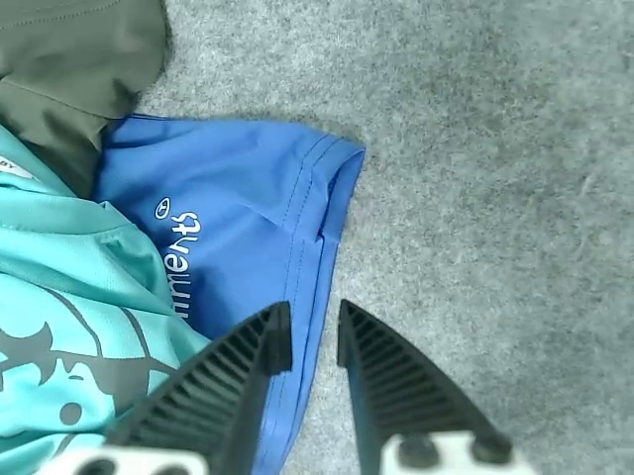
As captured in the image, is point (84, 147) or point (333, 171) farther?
point (84, 147)

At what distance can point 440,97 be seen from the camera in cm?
23.4

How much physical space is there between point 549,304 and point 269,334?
186 mm

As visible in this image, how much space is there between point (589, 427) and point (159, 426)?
0.838ft

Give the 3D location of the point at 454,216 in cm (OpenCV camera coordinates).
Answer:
(7.5, -1.2, 24.2)

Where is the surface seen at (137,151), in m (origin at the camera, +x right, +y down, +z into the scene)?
(-0.096, -0.047, 0.243)

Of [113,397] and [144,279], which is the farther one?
[144,279]

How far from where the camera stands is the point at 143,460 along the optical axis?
0.239ft

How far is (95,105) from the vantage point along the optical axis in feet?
0.738

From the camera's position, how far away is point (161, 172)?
0.244m

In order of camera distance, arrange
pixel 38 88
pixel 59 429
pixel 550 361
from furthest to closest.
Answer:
1. pixel 550 361
2. pixel 38 88
3. pixel 59 429

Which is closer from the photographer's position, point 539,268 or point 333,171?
point 333,171

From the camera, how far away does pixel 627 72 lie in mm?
223

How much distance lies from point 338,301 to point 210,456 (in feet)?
0.594

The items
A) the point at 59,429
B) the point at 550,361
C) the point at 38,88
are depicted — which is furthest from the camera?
the point at 550,361

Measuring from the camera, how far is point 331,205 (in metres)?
0.230

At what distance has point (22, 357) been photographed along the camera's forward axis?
0.681 ft

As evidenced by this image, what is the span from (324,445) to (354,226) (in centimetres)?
13.2

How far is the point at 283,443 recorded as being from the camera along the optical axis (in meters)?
0.264

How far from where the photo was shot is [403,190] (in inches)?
9.55

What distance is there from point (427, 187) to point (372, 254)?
0.154 ft

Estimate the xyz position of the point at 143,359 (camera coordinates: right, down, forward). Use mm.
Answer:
(-79, 56, 207)

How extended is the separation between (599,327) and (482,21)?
0.172 m
